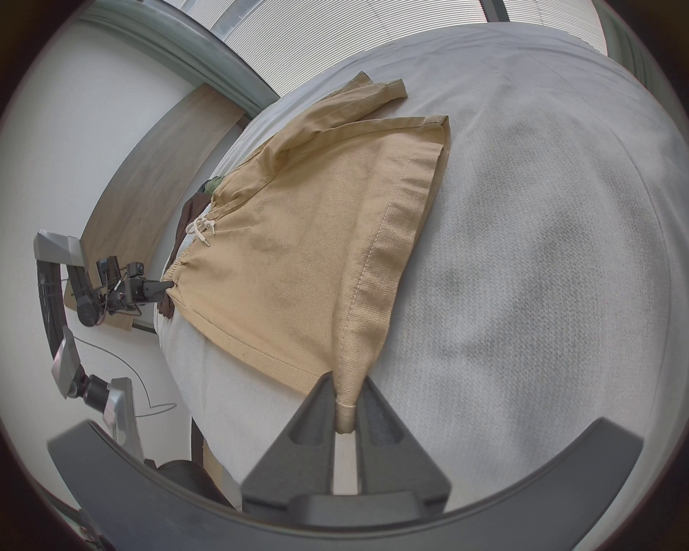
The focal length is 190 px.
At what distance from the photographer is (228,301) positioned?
0.192 m

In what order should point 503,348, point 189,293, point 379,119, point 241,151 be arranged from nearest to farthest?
1. point 503,348
2. point 379,119
3. point 189,293
4. point 241,151

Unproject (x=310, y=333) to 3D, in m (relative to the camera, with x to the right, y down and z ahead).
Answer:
(-0.023, 0.040, 0.125)

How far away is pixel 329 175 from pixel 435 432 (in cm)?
21.8

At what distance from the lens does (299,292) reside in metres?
0.145

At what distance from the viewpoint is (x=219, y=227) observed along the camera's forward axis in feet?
0.898

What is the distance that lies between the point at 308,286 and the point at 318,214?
0.219 feet

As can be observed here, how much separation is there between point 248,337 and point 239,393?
0.229 feet

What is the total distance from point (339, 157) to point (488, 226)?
15.6 centimetres

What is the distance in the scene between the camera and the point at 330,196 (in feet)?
0.530

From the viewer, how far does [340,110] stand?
0.180 metres

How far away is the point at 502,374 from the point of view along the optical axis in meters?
0.067

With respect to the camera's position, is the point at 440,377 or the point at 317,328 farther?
the point at 317,328

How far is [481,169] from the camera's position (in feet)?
0.339

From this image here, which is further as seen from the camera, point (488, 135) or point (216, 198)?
point (216, 198)

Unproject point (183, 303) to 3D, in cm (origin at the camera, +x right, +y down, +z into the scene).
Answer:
(-25.2, 4.3, 23.4)

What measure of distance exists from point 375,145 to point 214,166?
118.6 cm

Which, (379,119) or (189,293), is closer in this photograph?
(379,119)

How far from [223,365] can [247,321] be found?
89mm

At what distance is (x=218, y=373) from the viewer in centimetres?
19.1

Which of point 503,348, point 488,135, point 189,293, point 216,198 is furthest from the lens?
point 216,198

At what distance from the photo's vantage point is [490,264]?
0.087 metres

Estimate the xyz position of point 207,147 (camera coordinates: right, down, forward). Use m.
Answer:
(-0.800, -0.752, 0.804)
